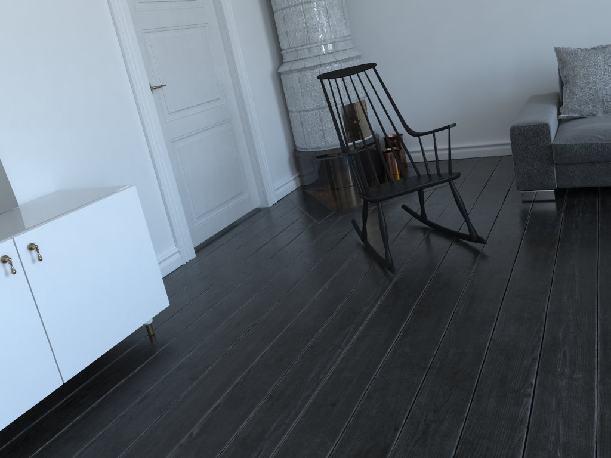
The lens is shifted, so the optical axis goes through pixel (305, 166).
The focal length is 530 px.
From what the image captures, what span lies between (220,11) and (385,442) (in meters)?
3.20

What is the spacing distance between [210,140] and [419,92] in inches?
72.7

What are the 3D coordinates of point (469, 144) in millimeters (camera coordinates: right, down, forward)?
(1372, -183, 4401)

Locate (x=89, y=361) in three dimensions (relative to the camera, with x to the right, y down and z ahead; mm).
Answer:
(-880, 795, 2138)

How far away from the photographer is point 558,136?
10.2 ft

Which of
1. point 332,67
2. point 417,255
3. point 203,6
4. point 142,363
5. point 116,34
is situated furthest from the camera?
point 332,67

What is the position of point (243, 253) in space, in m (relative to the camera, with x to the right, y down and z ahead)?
(-0.40, 0.55, 3.36)

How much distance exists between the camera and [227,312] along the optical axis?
102 inches

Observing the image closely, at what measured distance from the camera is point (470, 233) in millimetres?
2727

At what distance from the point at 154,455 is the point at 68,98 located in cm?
184

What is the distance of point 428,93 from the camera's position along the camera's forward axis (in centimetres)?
446

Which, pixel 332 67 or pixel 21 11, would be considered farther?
pixel 332 67

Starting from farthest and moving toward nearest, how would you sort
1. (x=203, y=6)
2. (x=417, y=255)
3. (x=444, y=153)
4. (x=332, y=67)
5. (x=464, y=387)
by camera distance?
(x=444, y=153)
(x=332, y=67)
(x=203, y=6)
(x=417, y=255)
(x=464, y=387)

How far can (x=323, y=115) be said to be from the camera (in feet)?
13.9

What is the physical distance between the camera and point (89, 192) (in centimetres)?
808

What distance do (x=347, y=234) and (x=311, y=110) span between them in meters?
1.32

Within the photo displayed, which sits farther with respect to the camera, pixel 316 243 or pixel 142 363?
pixel 316 243

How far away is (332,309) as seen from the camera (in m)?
2.41

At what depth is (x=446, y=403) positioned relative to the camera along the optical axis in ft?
5.49

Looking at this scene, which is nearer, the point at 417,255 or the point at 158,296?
the point at 158,296

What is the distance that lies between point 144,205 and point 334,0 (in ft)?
7.22

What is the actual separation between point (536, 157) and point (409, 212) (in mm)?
812

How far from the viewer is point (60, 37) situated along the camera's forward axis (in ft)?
9.04
